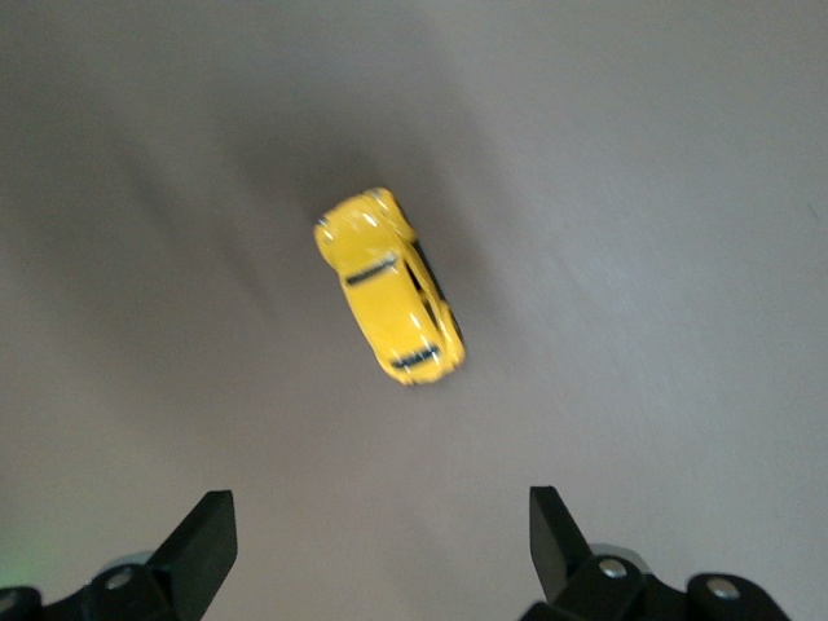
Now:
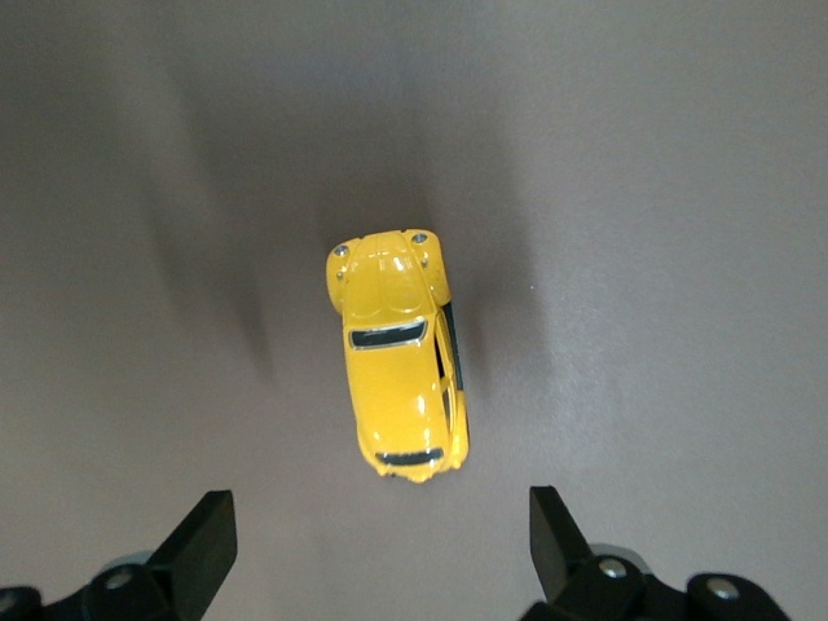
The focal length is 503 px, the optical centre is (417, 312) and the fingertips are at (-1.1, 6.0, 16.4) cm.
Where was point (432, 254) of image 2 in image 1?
[389, 204]
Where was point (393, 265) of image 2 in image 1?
[363, 221]
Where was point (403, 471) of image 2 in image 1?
[415, 372]
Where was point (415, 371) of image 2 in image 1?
[399, 292]
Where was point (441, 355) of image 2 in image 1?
[416, 276]
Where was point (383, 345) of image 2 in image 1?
[370, 280]
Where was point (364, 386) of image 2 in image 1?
[365, 314]
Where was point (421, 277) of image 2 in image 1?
[384, 224]
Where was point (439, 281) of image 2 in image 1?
[400, 223]
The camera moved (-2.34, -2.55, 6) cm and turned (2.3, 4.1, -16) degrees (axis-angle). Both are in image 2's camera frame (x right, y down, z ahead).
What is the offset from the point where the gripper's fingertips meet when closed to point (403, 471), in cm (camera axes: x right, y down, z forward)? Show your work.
Match in image 1: (415, 372)
Lens distortion: small
With the camera's turn undone = (415, 372) rotated by (-2.3, -4.1, 16) degrees = (360, 385)
Disparity in y = 385 - 471 = -86 px
Pixels from centre = 385 - 312 = 73 px
Depth = (focal length * move down - pixels from centre * move ahead) / disparity = (503 * (-2.55) - 73 * 6) / (-86) = (-1282.65 - 438) / (-86) = -1720.65 / (-86) = 20.0 cm
Right of the camera = (x - centre x) * depth / focal length = (403 - 417) * 20.0 / 503 = -0.6 cm
Down from the camera = (y - centre y) * depth / focal length = (471 - 312) * 20.0 / 503 = 6.3 cm
Offset = (right, down, depth) - fingertips = (-0.6, 6.3, 20.0) - (-1.1, 6.0, 16.4) = (0.5, 0.3, 3.6) cm
Is that point where the fingertips would close? no
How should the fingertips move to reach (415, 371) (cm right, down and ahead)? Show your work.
Match in image 1: (399, 292)
Lens distortion: small
With the camera's turn undone = (399, 292) rotated by (-2.3, -4.1, 16) degrees = (367, 303)
Disparity in y = 303 - 371 = -68 px
Pixels from centre = 303 - 312 = -9 px
Depth = (focal length * move down - pixels from centre * move ahead) / disparity = (503 * (-2.55) - (-9) * 6) / (-68) = (-1282.65 - (-54)) / (-68) = -1228.65 / (-68) = 18.1 cm
Right of the camera = (x - centre x) * depth / focal length = (415 - 417) * 18.1 / 503 = -0.1 cm
Down from the camera = (y - centre y) * depth / focal length = (371 - 312) * 18.1 / 503 = 2.1 cm
Offset = (right, down, depth) - fingertips = (-0.1, 2.1, 18.1) - (-1.1, 6.0, 16.4) = (1.0, -3.9, 1.7) cm
Is that point where the fingertips would close? no
